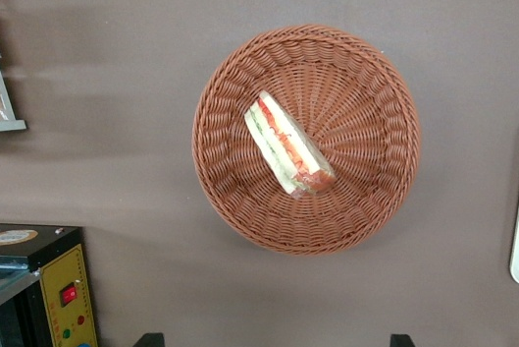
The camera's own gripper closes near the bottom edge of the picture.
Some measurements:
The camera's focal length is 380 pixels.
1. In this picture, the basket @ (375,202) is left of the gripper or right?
right
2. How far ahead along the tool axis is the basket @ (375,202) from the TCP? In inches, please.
14.7
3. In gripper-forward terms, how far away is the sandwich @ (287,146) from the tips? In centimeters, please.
29.9
